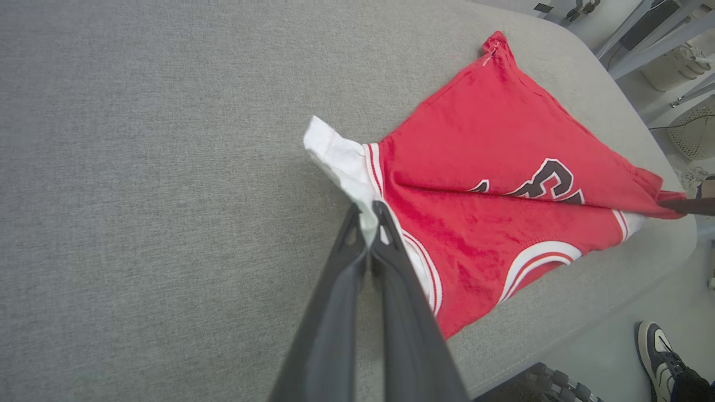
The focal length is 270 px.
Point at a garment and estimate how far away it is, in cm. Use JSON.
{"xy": [512, 196], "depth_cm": 25.3}
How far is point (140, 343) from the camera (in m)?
0.147
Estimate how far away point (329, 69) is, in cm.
25.6
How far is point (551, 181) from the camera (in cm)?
25.9
